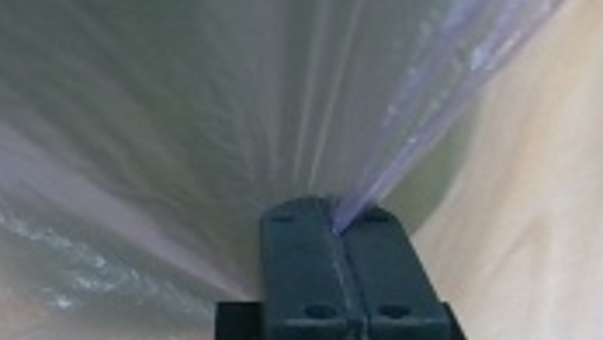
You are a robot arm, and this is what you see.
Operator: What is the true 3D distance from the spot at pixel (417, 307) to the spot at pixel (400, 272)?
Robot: 1.0 centimeters
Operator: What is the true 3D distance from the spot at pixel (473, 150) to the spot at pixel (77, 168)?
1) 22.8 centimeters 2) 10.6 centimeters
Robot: 2) 10.6 centimeters
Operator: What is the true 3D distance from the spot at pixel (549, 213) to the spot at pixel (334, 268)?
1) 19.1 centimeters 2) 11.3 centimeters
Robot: 2) 11.3 centimeters
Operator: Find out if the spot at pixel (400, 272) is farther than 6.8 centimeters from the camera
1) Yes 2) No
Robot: 1) Yes
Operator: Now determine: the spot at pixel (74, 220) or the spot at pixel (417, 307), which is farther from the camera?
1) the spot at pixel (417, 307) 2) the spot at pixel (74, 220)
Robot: 2) the spot at pixel (74, 220)
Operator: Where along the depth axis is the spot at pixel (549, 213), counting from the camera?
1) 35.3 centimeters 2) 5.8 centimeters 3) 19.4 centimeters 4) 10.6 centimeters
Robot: 3) 19.4 centimeters
